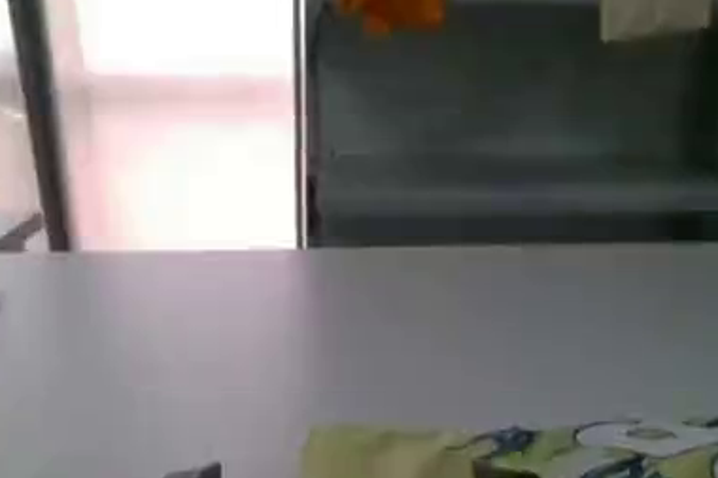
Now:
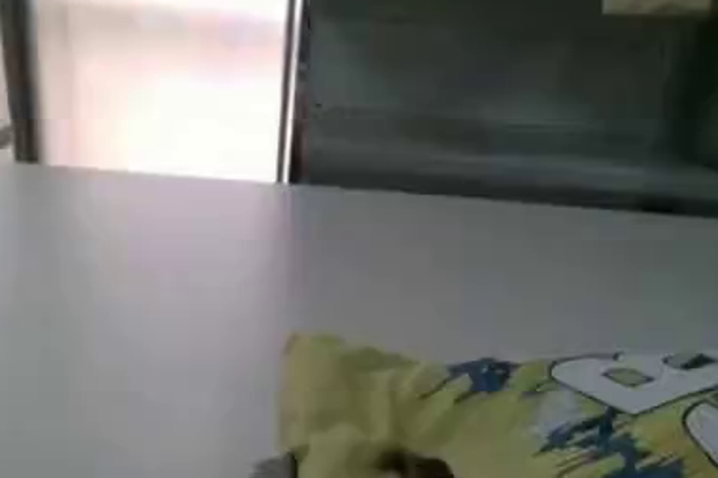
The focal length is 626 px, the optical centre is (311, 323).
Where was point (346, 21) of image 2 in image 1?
[351, 71]
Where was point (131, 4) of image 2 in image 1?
[145, 79]
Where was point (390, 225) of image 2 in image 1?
[406, 284]
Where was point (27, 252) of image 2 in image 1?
[59, 348]
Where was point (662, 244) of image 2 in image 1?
[682, 275]
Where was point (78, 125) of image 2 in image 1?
[104, 197]
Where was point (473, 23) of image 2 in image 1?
[475, 62]
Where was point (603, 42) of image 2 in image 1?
[608, 66]
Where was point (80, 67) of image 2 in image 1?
[102, 142]
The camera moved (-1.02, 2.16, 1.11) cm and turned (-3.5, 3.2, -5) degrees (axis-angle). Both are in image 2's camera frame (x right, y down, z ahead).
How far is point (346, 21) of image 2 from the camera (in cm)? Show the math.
Same point in image 1: (351, 71)
Lens distortion: small
Corrected for the turn = (351, 71) rotated by (3.5, -3.2, 5) degrees = (341, 29)
Parallax in y = 29 - 21 = 8 px, too small to triangulate
Depth: about 137.2 cm
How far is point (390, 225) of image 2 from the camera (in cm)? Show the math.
Same point in image 1: (406, 284)
Lens distortion: small
Corrected for the turn = (406, 284) rotated by (3.5, -3.2, 5) degrees = (376, 253)
Parallax in y = 253 - 225 = 28 px
Pixels from centre = 253 - 323 = -70 px
Depth = (focal length * move down - pixels from centre * move ahead) / parallax = (626 * 2.16 - (-70) * 1.11) / 28 = (1352.16 - (-77.7)) / 28 = 1429.86 / 28 = 51.1 cm
